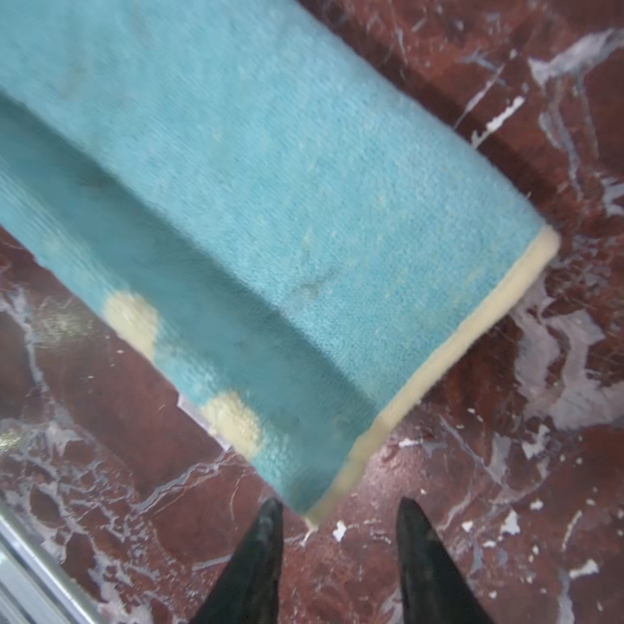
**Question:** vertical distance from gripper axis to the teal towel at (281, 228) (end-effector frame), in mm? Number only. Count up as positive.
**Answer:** +58

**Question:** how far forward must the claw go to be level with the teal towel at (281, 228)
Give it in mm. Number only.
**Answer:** 56

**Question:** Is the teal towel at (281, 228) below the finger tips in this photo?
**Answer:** no

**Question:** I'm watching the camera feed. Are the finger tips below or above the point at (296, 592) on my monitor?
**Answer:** above

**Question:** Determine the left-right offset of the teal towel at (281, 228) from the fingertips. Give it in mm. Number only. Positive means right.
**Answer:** -17

